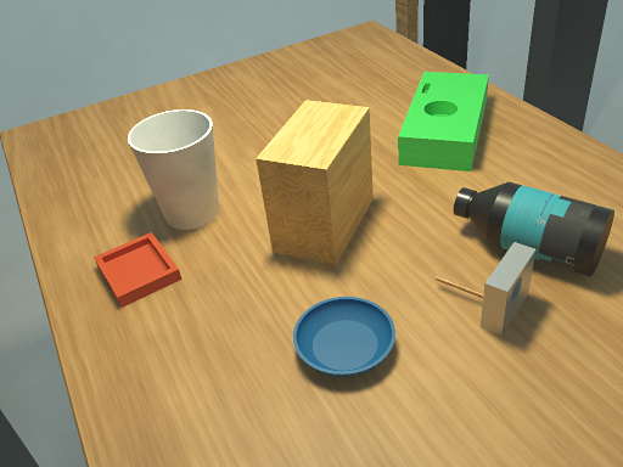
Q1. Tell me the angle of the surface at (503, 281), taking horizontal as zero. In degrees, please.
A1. 0

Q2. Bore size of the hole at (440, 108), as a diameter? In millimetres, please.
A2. 42

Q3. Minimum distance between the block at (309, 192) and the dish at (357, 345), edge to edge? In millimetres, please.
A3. 62

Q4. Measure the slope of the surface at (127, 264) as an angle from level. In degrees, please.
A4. 0

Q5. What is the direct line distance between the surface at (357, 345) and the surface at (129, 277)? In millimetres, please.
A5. 251

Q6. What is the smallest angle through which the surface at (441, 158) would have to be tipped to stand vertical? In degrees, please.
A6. 0

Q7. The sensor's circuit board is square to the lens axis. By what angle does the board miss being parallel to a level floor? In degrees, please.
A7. 51

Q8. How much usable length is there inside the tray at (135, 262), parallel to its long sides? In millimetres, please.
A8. 63

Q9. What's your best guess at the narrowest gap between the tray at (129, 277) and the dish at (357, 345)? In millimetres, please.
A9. 148

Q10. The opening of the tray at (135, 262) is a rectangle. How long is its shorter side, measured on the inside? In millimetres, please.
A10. 53

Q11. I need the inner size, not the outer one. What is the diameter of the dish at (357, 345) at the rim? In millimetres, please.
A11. 83

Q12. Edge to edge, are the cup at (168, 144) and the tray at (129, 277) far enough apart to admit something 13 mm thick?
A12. yep

